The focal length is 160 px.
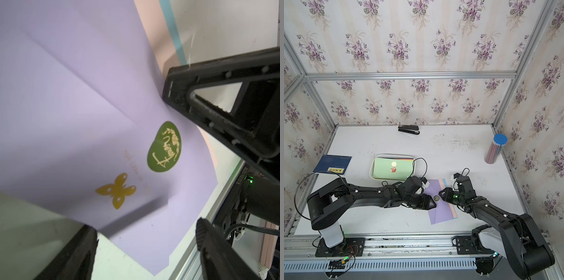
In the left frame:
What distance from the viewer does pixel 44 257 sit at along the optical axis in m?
0.082

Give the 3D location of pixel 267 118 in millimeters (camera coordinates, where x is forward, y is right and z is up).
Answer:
(78, 67, 11)

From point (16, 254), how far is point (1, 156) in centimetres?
4.3

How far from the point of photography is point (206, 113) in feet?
0.285

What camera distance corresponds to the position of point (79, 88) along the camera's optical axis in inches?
2.95

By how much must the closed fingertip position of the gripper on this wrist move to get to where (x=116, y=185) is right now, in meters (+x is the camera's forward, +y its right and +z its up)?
(0.006, -0.021, 0.022)

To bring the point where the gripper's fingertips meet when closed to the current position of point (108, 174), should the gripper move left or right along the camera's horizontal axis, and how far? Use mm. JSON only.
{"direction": "left", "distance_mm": 25}

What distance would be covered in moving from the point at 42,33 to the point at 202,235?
0.118 meters

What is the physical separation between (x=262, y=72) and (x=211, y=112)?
0.029 meters

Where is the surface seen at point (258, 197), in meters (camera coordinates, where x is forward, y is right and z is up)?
(0.242, 0.192, -0.086)

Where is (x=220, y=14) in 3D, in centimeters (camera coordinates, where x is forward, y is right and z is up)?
(15.0, 8.0, 11.7)

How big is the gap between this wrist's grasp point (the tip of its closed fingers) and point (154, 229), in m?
0.045

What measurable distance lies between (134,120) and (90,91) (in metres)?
0.030

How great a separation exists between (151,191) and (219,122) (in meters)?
0.071

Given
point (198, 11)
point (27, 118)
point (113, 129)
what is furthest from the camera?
point (198, 11)

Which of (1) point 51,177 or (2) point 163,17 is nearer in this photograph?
(1) point 51,177

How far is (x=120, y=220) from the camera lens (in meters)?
0.109

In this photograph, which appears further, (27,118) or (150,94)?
(150,94)

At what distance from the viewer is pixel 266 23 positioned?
27.1 cm

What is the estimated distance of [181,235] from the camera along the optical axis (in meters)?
0.165

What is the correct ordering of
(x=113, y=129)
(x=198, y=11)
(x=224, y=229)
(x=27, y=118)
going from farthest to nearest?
(x=224, y=229)
(x=198, y=11)
(x=113, y=129)
(x=27, y=118)

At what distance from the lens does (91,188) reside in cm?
9.2

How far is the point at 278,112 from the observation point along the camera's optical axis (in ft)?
0.243

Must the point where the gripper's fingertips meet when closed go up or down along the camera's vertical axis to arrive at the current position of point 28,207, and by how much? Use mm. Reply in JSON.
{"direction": "up", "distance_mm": 21}

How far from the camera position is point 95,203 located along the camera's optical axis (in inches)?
3.75

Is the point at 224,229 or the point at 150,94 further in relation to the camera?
the point at 224,229

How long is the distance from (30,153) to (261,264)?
76.7 cm
